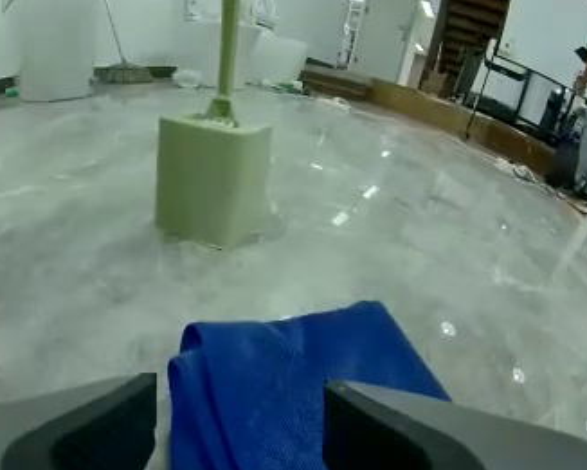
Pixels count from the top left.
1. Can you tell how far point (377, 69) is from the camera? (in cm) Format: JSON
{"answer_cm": 425.1}
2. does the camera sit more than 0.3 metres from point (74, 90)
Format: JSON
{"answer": true}
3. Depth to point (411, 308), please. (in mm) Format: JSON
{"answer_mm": 242}
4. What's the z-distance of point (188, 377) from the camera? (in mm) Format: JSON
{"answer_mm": 127}
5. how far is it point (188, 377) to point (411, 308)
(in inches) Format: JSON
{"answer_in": 7.9}
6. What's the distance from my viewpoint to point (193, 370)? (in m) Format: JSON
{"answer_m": 0.130}
